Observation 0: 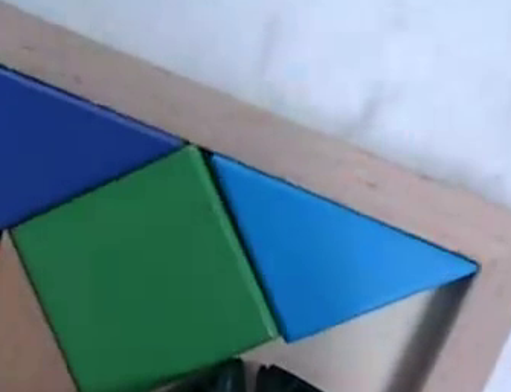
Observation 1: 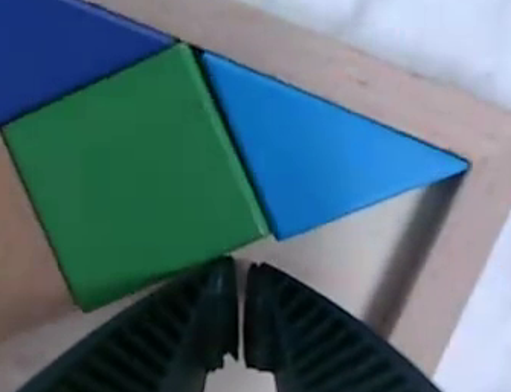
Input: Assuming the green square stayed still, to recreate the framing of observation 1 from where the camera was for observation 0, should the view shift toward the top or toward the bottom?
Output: toward the bottom
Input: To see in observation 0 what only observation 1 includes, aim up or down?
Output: down
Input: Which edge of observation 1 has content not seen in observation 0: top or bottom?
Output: bottom
